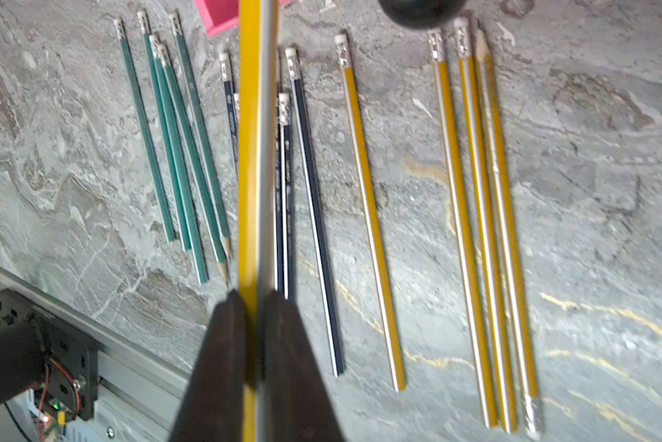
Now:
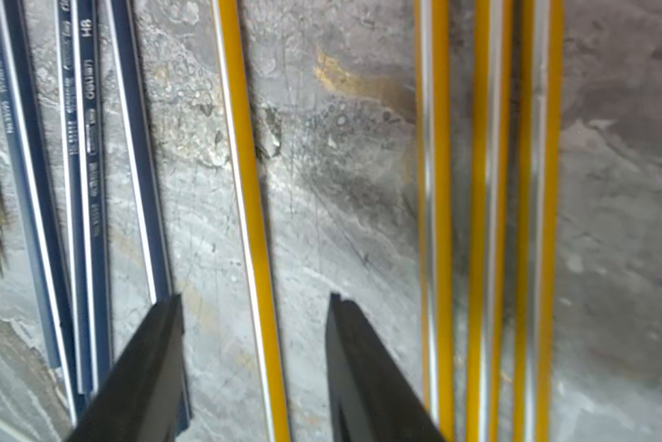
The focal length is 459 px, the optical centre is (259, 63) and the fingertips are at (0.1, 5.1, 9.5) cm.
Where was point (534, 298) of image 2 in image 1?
[509, 271]
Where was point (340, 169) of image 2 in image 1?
[417, 211]
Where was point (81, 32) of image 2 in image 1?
[284, 147]
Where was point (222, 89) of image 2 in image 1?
[357, 172]
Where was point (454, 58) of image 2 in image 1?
[462, 156]
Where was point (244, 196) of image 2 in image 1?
[371, 227]
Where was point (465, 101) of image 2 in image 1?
[469, 175]
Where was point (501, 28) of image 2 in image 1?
[477, 143]
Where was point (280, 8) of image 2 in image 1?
[383, 135]
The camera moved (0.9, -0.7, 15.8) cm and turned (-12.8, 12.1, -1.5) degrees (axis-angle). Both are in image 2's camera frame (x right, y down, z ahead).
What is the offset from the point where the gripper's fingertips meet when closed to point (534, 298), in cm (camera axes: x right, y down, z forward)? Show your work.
Match in image 1: (509, 271)
Lens distortion: small
Corrected for the turn = (509, 271) rotated by (12.8, -12.1, 1.5) degrees = (379, 150)
Disparity in x = 379 − 534 = -155 px
Pixels from centre = 379 − 259 = 120 px
Depth = (focal length × move right − pixels from centre × move ahead) ÷ disparity = (459 × 0.9 − 120 × 15.8) ÷ (-155) = (413.1 − 1896) ÷ (-155) = -1482.9 ÷ (-155) = 9.6 cm
Right of the camera ≈ 5.8 cm
Down from the camera ≈ 4.6 cm
From the fingertips = (right, down, depth) − fingertips = (5.8, 4.6, 9.6) − (0.1, 5.1, 9.5) = (5.7, -0.5, 0.1) cm
Between the fingers? no
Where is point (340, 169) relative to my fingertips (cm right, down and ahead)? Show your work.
Match in image 1: (417, 211)
Lens distortion: small, but non-square pixels can throw off triangulation
Depth by eye ≈ 12.2 cm
Right of the camera ≈ 2.2 cm
Down from the camera ≈ 2.6 cm
From the fingertips = (right, down, depth) − fingertips = (2.2, 2.6, 12.2) − (0.1, 5.1, 9.5) = (2.1, -2.5, 2.7) cm
Between the fingers? no
